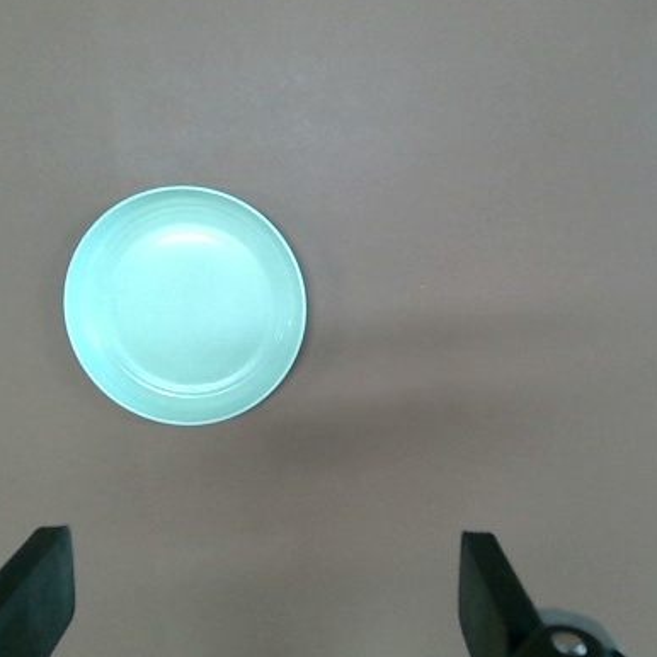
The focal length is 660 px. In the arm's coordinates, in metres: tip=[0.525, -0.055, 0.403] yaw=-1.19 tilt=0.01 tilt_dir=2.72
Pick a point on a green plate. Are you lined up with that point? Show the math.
Green plate: pixel (184, 307)
Spot straight below the gripper: (300, 322)
Error right in the picture ~ -0.098 m
Error up in the picture ~ 0.011 m
Picture right, in the arm's axes = (cos(yaw), sin(yaw)) = (cos(-1.19), sin(-1.19)) = (0.372, -0.928)
Picture up, in the arm's axes = (-sin(yaw), cos(yaw)) = (0.928, 0.372)
Move = error right * picture right + error up * picture up = -0.098 * (0.372, -0.928) + 0.011 * (0.928, 0.372) = (-0.026, 0.095) m
Goal = tip + move = (0.525, -0.055) + (-0.026, 0.095) = (0.499, 0.040) m
Length of the move = sqrt((-0.026)**2 + 0.095**2) = 0.098 m
Lined up (within 0.02 m)? 0.098 >= 0.02, so no
